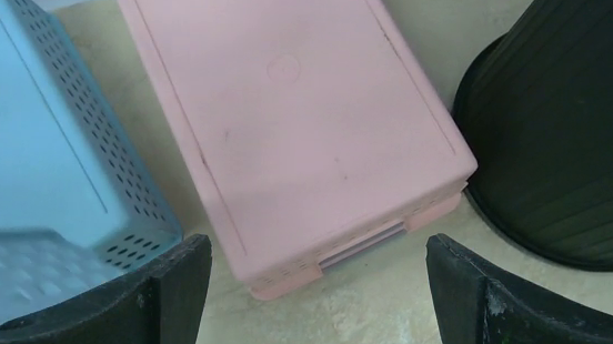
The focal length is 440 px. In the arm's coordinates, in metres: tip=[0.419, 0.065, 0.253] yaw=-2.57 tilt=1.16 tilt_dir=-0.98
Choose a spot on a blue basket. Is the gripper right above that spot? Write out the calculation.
Blue basket: at (49, 159)
Going straight down, the gripper lands at: (335, 287)
Offset right in the image ≈ -0.208 m
Offset up in the image ≈ 0.089 m
Image right, in the arm's axes = (cos(yaw), sin(yaw)) = (cos(-2.57), sin(-2.57)) = (-0.841, -0.541)
Image up, in the arm's axes = (-sin(yaw), cos(yaw)) = (0.541, -0.841)
Move = offset right · image right + offset up · image up = -0.208 · (-0.841, -0.541) + 0.089 · (0.541, -0.841) = (0.223, 0.038) m
Target = tip + move = (0.419, 0.065) + (0.223, 0.038) = (0.642, 0.103) m
Distance to move = √(0.223² + 0.038²) = 0.226 m
Lined up (within 0.02 m)? 0.226 ≥ 0.02, so no
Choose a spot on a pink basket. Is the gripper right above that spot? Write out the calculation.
Pink basket: at (322, 147)
Going straight down, the gripper lands at: (335, 287)
Offset right in the image ≈ -0.005 m
Offset up in the image ≈ 0.094 m
Image right, in the arm's axes = (cos(yaw), sin(yaw)) = (cos(-2.57), sin(-2.57)) = (-0.841, -0.541)
Image up, in the arm's axes = (-sin(yaw), cos(yaw)) = (0.541, -0.841)
Move = offset right · image right + offset up · image up = -0.005 · (-0.841, -0.541) + 0.094 · (0.541, -0.841) = (0.055, -0.076) m
Target = tip + move = (0.419, 0.065) + (0.055, -0.076) = (0.474, -0.011) m
Distance to move = √(0.055² + (-0.076)²) = 0.094 m
Lined up (within 0.02 m)? 0.094 ≥ 0.02, so no
